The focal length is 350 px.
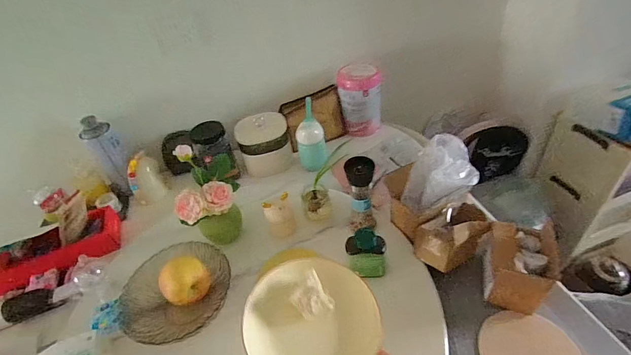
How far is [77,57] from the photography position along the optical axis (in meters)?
0.92

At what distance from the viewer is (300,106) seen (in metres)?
1.07

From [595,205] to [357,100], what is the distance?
2.939ft

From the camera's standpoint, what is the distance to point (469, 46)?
1282mm

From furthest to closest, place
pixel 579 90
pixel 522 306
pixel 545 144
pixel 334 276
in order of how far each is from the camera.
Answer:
1. pixel 545 144
2. pixel 579 90
3. pixel 522 306
4. pixel 334 276

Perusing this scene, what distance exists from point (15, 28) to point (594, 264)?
1901mm

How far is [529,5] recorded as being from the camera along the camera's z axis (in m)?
1.10

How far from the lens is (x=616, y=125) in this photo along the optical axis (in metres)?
0.98

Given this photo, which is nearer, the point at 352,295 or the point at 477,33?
the point at 352,295

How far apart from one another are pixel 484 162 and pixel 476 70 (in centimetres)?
34.9

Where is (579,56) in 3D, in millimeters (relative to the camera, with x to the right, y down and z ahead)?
(833, -381, 1092)

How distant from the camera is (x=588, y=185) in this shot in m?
1.17

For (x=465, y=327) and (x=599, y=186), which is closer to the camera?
(x=465, y=327)

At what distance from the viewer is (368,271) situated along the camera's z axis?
67.4 centimetres

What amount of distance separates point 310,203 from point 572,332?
547mm

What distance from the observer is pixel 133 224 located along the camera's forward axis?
947mm

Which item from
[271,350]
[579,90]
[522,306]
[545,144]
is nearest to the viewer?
[271,350]

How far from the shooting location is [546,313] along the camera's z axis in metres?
0.63

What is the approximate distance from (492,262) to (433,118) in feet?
2.84

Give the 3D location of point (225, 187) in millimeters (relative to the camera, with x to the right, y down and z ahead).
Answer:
(-188, 21, 721)

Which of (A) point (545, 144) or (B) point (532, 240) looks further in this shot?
(A) point (545, 144)

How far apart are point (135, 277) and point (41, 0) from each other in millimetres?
700

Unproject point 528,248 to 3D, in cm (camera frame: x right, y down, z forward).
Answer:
(39.8, 13.3, 64.8)
